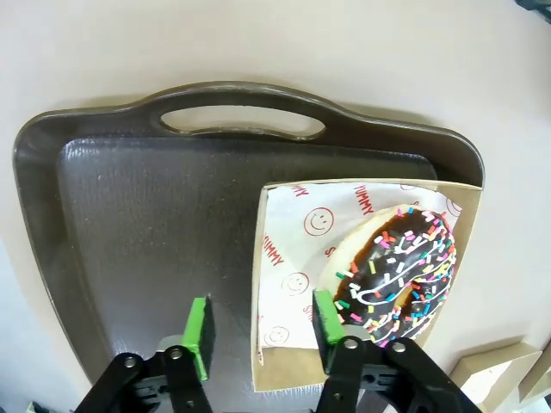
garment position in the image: not visible
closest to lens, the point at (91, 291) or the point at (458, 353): point at (91, 291)
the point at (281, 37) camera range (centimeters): 15.5
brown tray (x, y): (130, 216)
